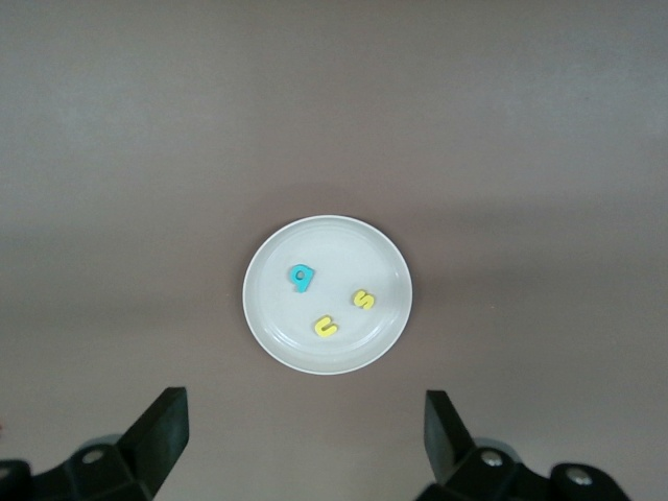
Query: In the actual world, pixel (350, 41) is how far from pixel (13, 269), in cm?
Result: 46.8 cm
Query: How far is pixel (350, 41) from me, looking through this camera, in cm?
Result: Somewhere near 42.8 cm.
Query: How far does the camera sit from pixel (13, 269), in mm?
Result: Somewhere near 471 mm.
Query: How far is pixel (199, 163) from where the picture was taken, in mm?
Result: Looks like 452 mm.
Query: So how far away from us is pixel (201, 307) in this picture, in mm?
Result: Maybe 494 mm.
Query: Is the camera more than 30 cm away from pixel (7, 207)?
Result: Yes.
